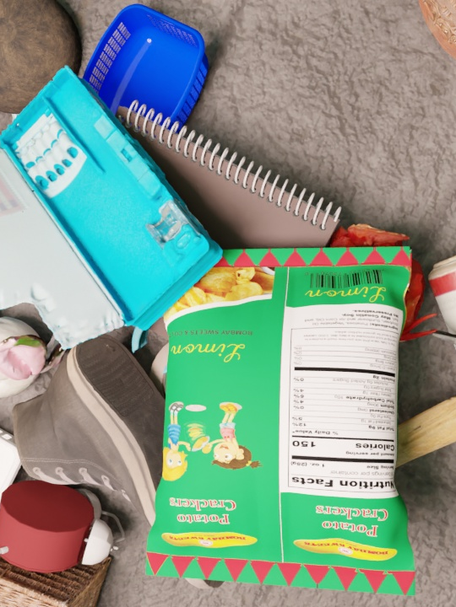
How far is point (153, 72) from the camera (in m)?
0.677
